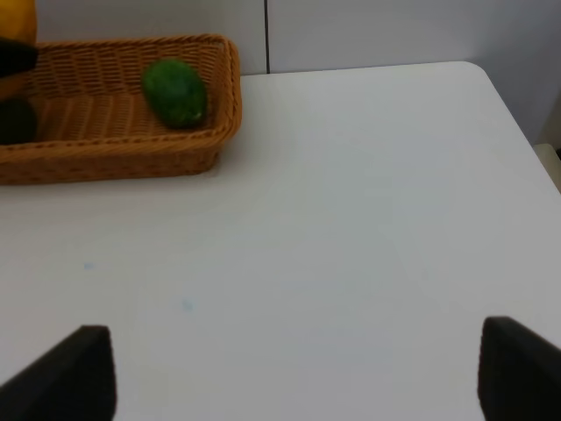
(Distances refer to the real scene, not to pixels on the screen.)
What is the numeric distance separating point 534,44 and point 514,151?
8.23 inches

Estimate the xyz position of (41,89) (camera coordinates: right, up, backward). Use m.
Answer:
(-0.276, 0.146, -0.620)

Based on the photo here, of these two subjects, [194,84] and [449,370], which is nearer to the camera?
[449,370]

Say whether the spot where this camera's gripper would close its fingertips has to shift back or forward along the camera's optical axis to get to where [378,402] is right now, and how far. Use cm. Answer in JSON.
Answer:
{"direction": "forward", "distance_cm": 25.7}

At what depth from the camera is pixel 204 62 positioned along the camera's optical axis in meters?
0.643

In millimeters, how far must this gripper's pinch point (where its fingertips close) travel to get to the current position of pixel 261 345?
299

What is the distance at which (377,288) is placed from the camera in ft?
1.460

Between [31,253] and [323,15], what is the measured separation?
1.373ft

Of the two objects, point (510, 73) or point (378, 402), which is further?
point (510, 73)

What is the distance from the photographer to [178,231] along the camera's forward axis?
494 millimetres

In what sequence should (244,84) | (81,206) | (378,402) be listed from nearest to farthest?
(378,402) → (81,206) → (244,84)

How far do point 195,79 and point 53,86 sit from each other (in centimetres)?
17.8

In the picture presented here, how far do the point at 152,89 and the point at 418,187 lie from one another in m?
0.296

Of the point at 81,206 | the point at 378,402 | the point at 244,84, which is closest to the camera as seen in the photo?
the point at 378,402

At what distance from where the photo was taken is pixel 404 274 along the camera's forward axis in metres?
0.454

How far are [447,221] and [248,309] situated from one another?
0.206 meters

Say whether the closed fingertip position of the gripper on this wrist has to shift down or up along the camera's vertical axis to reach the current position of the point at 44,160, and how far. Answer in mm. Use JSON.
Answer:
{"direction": "up", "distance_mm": 80}

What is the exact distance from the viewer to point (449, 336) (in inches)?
16.22

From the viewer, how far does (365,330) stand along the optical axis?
0.417m

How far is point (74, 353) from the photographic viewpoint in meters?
0.107

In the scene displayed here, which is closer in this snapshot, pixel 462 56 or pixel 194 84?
pixel 194 84

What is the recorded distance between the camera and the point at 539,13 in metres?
0.655

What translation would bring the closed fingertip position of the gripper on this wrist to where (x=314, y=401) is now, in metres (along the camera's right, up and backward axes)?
(0.020, -0.102, -0.258)

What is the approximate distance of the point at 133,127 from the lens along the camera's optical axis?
59.6 cm

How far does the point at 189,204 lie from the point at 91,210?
3.72 inches

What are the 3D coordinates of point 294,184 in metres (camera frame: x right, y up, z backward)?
(0.016, 0.030, -0.537)

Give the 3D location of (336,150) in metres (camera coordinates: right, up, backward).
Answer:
(0.062, 0.070, -0.573)
